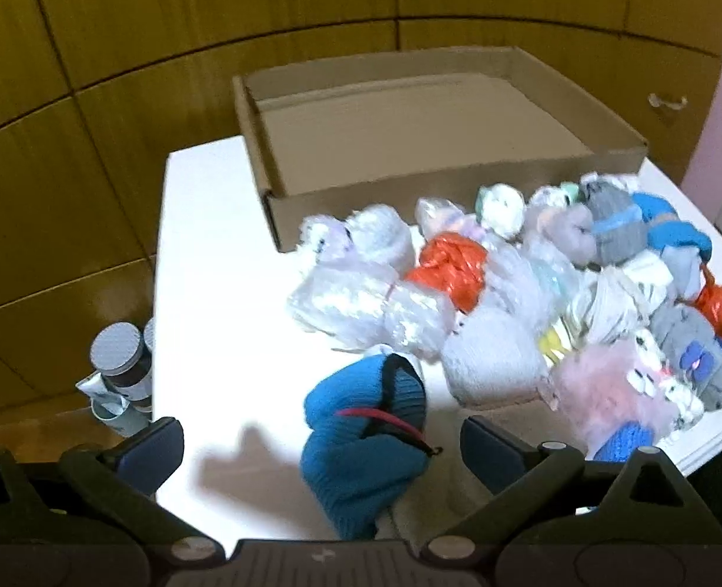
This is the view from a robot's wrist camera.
(1) The spot at pixel (375, 248) is how far from the camera?
Solution: 9.5 inches
(2) Please tell me the depth of the spot at pixel (84, 256) as seen from the camera.
Solution: 15.9 inches
(3) In this picture, how far from the camera is the spot at pixel (164, 426)?
Solution: 4.4 inches
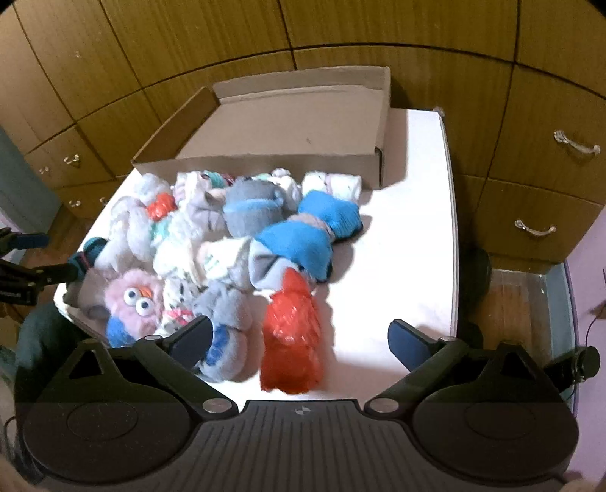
(4) The spot at pixel (364, 238) is how far from the camera?
Solution: 8.7 inches
(5) Please tell me the depth of the spot at pixel (418, 254) as seen from the camera.
Solution: 8.0 inches
(6) In this picture, how far from the camera is the spot at pixel (481, 73)?
Solution: 10.7 inches
